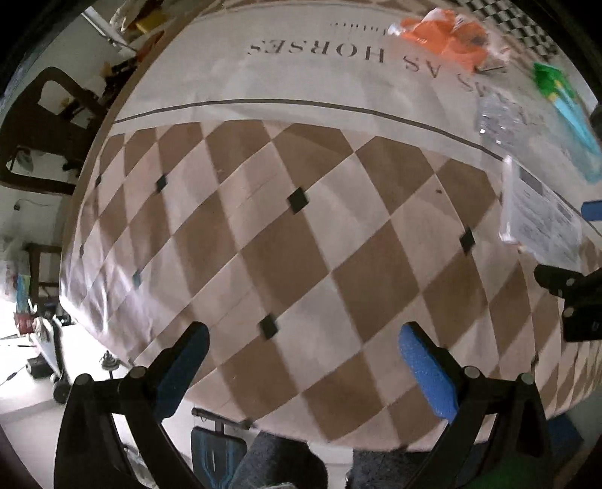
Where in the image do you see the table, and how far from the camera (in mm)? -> (263, 233), 204 mm
